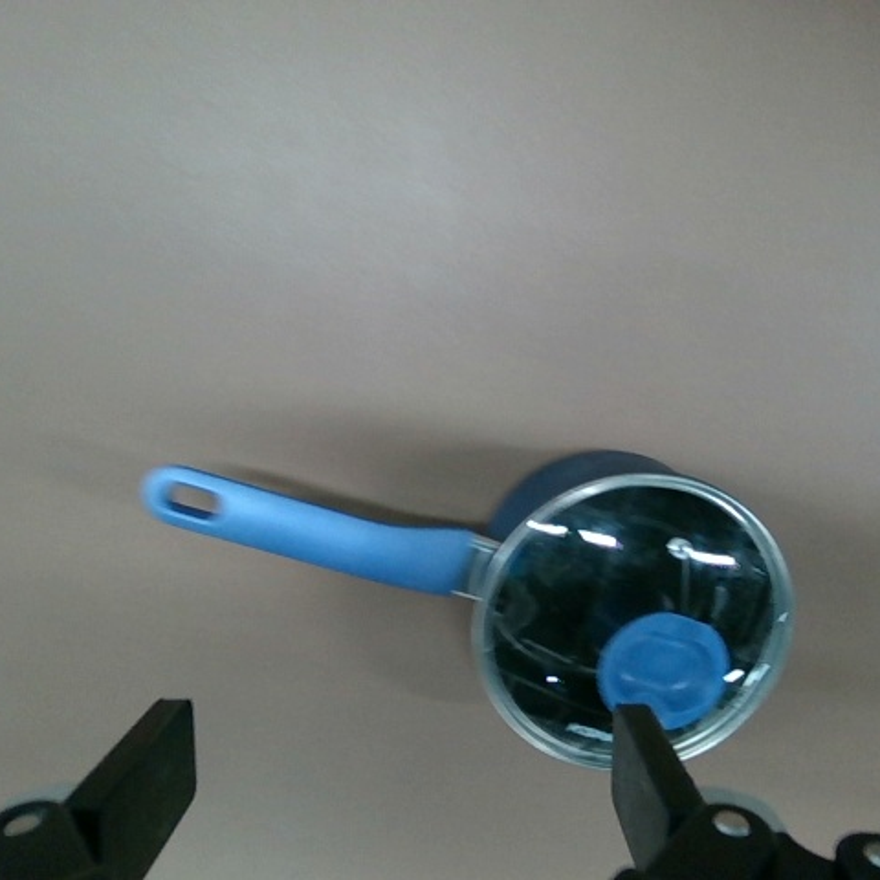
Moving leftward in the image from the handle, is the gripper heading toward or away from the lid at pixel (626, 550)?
away from

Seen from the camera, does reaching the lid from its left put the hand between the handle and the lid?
yes

